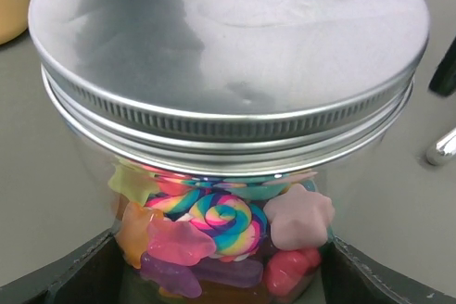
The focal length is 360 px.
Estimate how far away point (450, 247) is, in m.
0.147
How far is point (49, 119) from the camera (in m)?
0.194
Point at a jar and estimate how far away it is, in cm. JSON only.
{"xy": [226, 102], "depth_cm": 6.6}
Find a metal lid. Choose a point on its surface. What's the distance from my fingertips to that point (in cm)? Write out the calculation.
Where the fingertips would meet: pixel (222, 242), depth ≈ 14.9 cm
Metal lid: pixel (201, 66), depth ≈ 7.1 cm
Ahead = object depth - fingertip depth = 7.1 - 14.9 = -7.8 cm
Right of the fingertips ≈ -0.5 cm
Down from the fingertips ≈ -4.5 cm
Total distance = √(ahead² + right² + down²) = √((-7.8)² + (-0.5)² + (-4.5)²) = 9.0 cm
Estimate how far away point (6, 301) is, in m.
0.079
